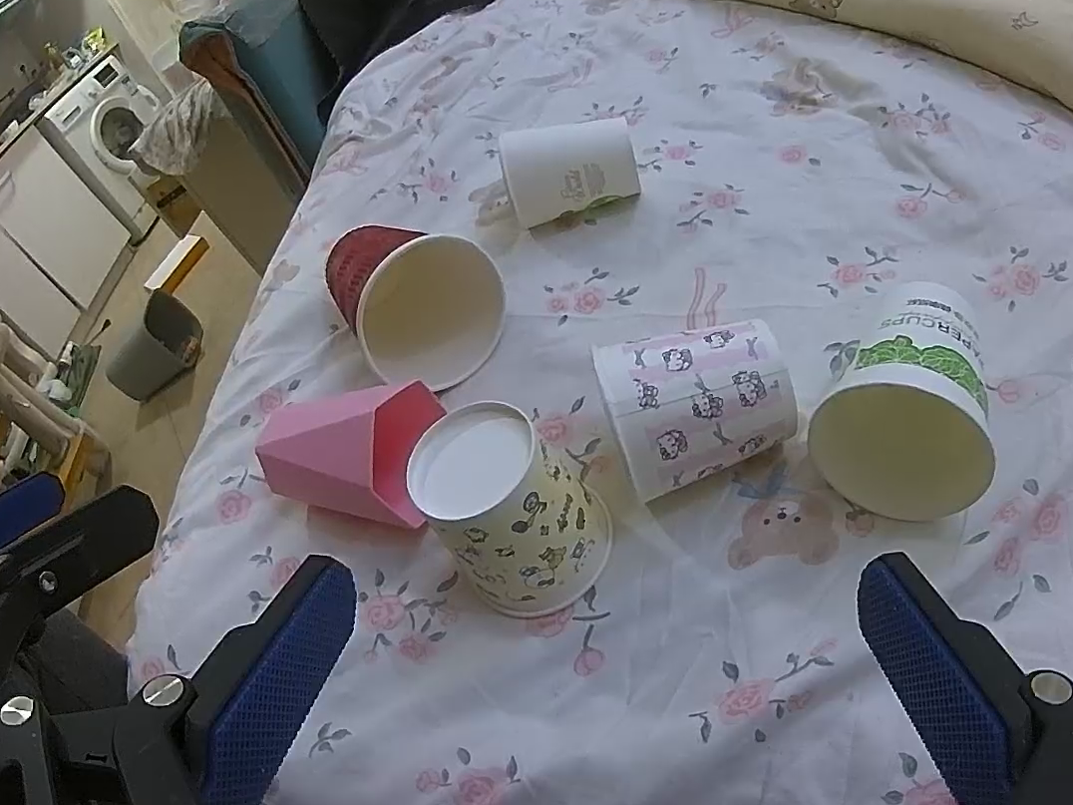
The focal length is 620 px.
Question: Hey, how wide's the Hello Kitty cup located at (693, 403), in cm? Round it. Digits only.
Answer: 7

Question: At what distance from the camera does the green-print cup located at (898, 435) appear, in cm? Round it. Digits only.
Answer: 20

